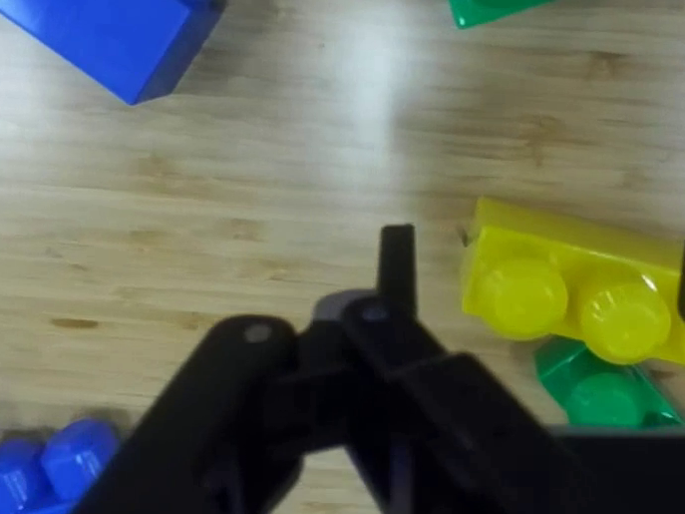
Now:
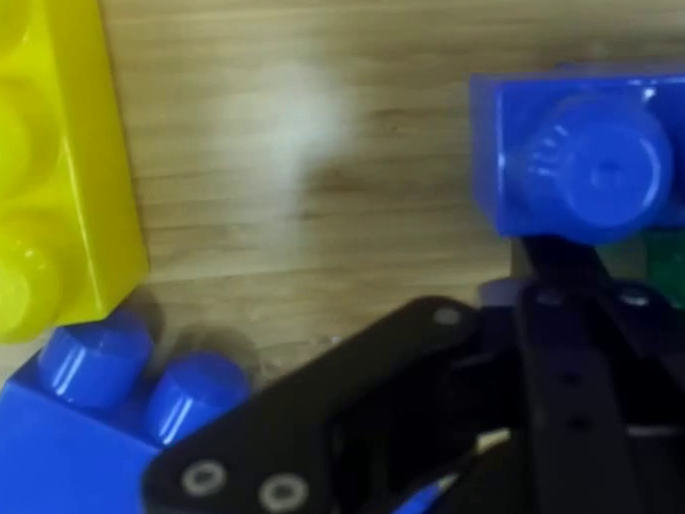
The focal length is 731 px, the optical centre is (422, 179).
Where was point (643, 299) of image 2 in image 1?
on the gripper
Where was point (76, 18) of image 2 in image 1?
out of view
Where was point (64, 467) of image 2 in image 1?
out of view
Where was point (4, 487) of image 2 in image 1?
out of view
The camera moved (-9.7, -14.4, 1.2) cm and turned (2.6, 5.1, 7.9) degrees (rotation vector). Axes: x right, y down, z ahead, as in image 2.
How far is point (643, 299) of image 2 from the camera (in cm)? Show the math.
In image 1: it moves with the camera, so can't triangulate
Depth ≈ 12.7 cm
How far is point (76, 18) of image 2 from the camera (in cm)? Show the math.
In image 1: out of view, so can't triangulate
Depth ≈ 18.6 cm
